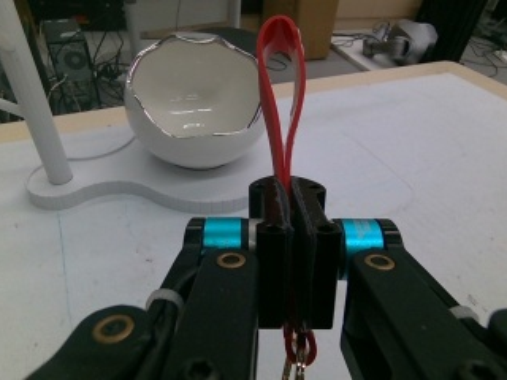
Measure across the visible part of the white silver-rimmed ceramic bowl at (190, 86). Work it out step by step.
Physical size ≈ 12.7 cm
Opposite edges: (185, 35), (200, 168)
Size in pixels = √((200 − 185)² + (168 − 35)²) = 134 px
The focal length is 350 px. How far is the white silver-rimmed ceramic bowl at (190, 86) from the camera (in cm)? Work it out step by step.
Distance from the camera = focal length × physical size / size in pixels = 350 × 12.7 / 134 = 33.2 cm
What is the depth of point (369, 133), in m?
0.439
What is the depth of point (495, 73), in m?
2.465
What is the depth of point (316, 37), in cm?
231.5
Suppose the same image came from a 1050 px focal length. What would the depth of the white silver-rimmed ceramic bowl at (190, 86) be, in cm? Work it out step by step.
Distance from the camera = focal length × physical size / size in pixels = 1050 × 12.7 / 134 = 99.5 cm
